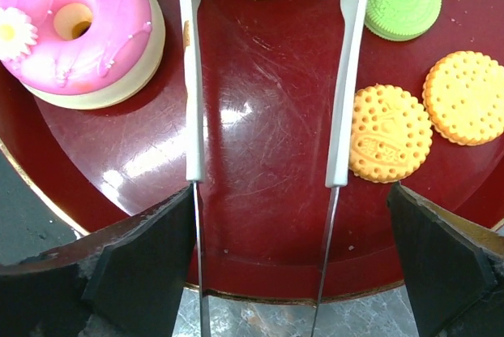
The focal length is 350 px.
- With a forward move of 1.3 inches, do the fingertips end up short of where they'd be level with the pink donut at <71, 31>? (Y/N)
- Y
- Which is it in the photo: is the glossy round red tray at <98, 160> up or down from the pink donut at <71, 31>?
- Down
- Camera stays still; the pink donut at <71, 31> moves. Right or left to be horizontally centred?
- Right
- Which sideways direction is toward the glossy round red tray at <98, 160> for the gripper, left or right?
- Left
